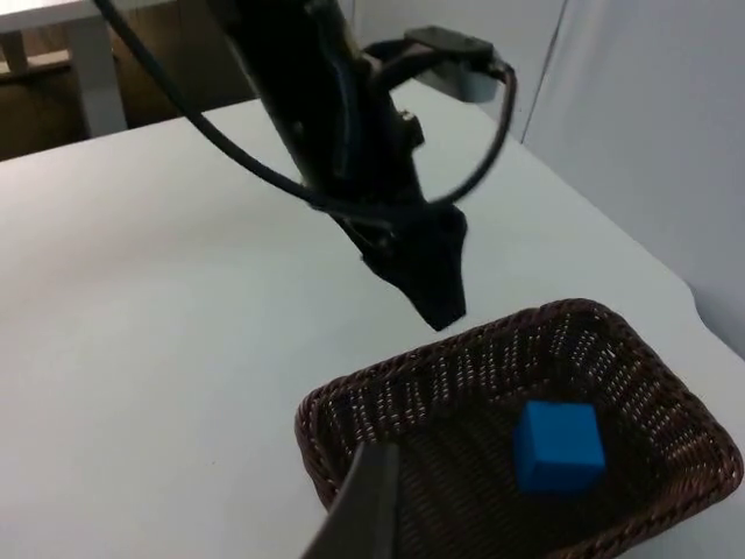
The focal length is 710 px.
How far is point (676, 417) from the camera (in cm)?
55.6
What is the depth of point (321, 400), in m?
0.51
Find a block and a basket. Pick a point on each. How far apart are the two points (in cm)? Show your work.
Block: at (560, 450), depth ≈ 50.8 cm
Basket: at (349, 402), depth ≈ 52.9 cm
Gap in the image plane ≈ 15.4 cm
Depth gap = 52.9 − 50.8 = 2.1 cm
Total distance = √(gap in the image plane² + depth gap²) = √(15.4² + 2.1²) = 15.5 cm
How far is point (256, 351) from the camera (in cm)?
62.1
